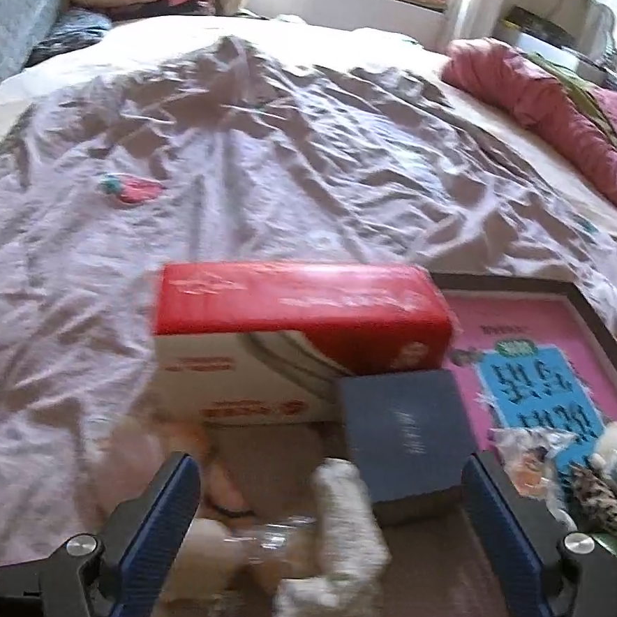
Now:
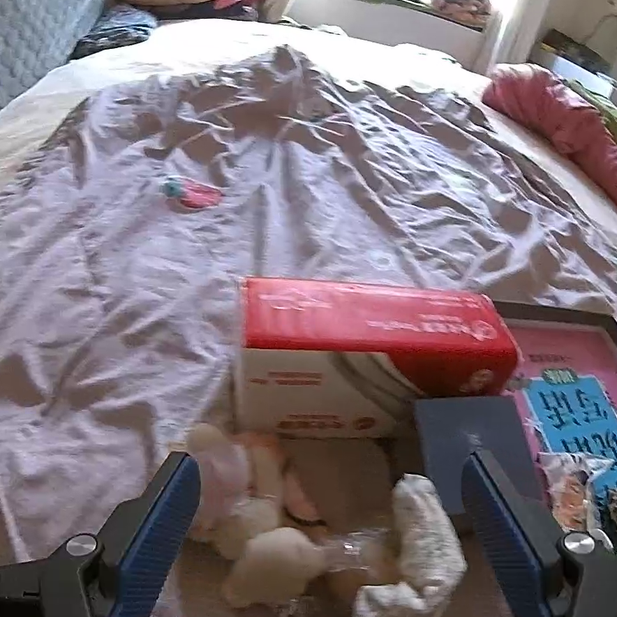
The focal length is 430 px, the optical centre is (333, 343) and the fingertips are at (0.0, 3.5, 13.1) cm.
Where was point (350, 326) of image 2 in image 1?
[263, 305]
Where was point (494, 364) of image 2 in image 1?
[425, 336]
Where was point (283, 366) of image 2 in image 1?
[192, 351]
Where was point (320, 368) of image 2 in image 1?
[231, 352]
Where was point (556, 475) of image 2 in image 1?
[511, 453]
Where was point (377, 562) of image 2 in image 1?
[302, 554]
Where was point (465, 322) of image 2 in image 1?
[393, 293]
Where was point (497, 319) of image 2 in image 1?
[432, 289]
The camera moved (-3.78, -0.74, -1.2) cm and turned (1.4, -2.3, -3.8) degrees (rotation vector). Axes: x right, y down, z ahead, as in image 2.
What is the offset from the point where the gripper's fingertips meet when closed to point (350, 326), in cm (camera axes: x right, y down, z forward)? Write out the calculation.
In image 1: (263, 305)
Lens distortion: small
Without the rotation = (263, 305) rotated by (-1.4, 2.3, 3.8) degrees = (283, 312)
Parallax in x = 283 − 350 = -67 px
Pixels from centre = 283 − 333 = -50 px
Depth = (focal length × move right − pixels from centre × move ahead) ÷ parallax = (430 × (-3.78) − (-50) × (-1.2)) ÷ (-67) = (-1625.4 − 60) ÷ (-67) = -1685.4 ÷ (-67) = 25.2 cm
Right of the camera = (x − centre x) × depth ÷ focal length = (350 − 333) × 25.2 ÷ 430 = 1.0 cm
Down from the camera = (y − centre y) × depth ÷ focal length = (326 − 343) × 25.2 ÷ 430 = -1.0 cm
From the fingertips = (right, down, depth) − fingertips = (1.0, -1.0, 25.2) − (0.0, 3.5, 13.1) = (1.0, -4.5, 12.1) cm
Between the fingers? no
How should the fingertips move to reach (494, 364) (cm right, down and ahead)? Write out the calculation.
In image 1: (425, 336)
Lens distortion: too large to triangulate
Estimated depth ≈ 26.3 cm
Right of the camera ≈ 10.4 cm
Down from the camera ≈ 1.3 cm
From the fingertips = (right, down, depth) − fingertips = (10.4, 1.3, 26.3) − (0.0, 3.5, 13.1) = (10.4, -2.2, 13.2) cm
Between the fingers? no
